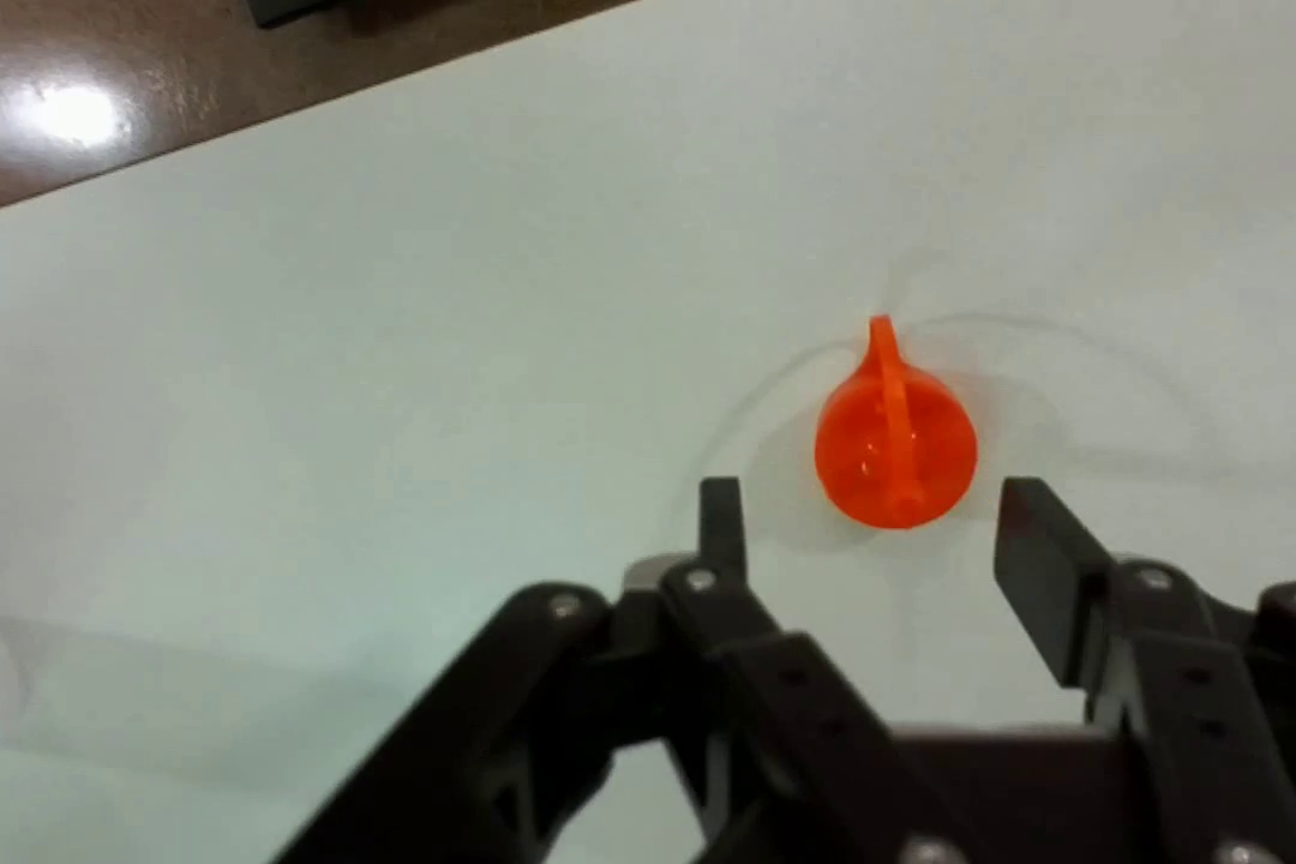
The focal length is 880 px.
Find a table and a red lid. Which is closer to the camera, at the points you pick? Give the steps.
Table: pixel (412, 311), depth ≈ 24.4 cm
Red lid: pixel (895, 441), depth ≈ 20.9 cm
Compare the depths: 20.9 < 24.4
Closer: red lid
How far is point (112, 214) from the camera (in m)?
0.246
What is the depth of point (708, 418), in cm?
24.3
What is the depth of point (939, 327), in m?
0.229
